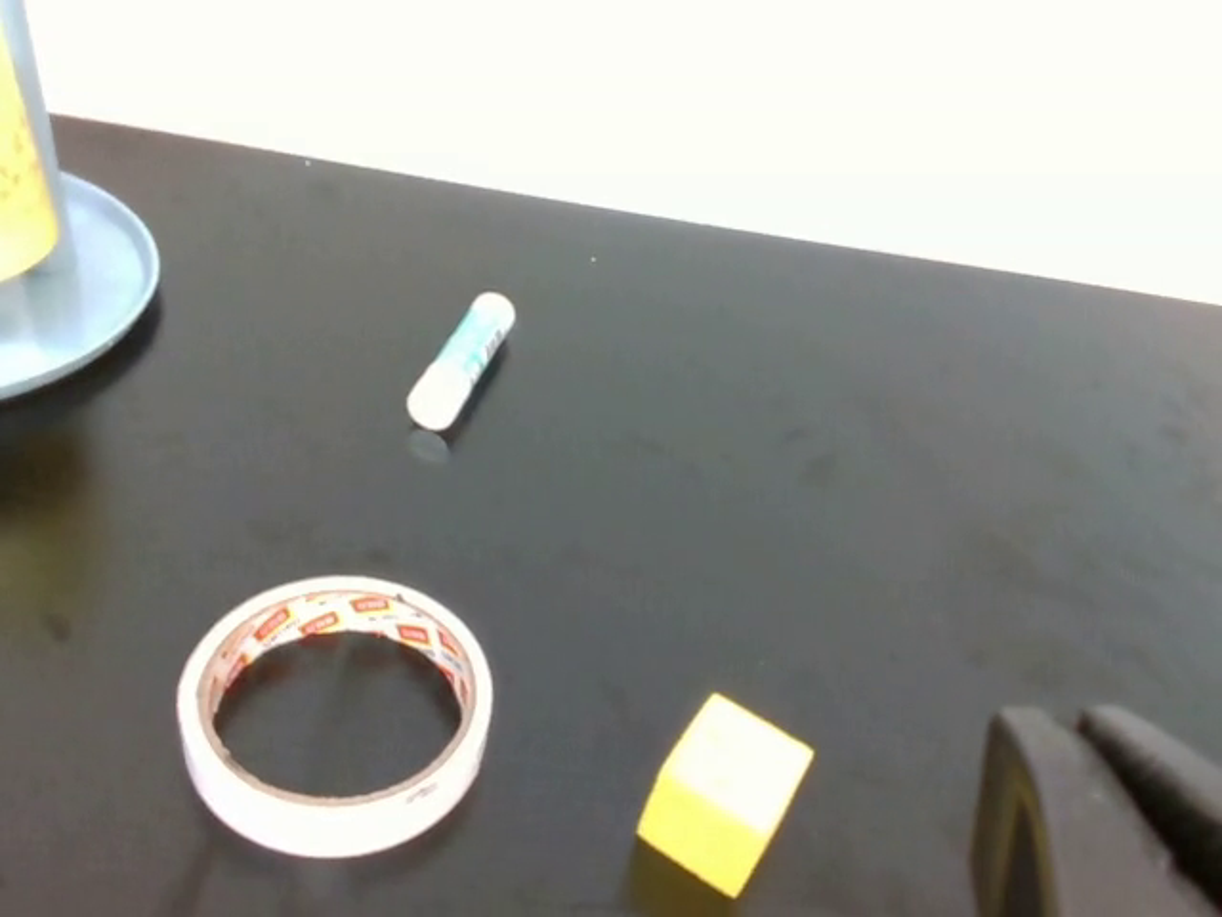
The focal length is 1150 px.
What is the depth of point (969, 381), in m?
0.590
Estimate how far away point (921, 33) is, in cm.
58.7
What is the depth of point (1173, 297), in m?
0.687
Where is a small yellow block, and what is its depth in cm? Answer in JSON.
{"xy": [726, 791], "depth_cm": 33.6}
